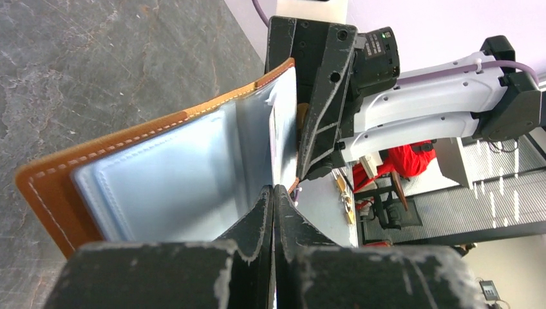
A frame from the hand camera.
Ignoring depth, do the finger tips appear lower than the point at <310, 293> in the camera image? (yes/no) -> No.
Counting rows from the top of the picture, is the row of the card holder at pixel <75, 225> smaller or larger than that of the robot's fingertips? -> The row number is larger for the card holder at pixel <75, 225>.
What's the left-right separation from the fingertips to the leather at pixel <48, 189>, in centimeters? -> Best guess: 6.2 centimeters left.
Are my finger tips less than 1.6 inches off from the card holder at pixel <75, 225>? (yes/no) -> no
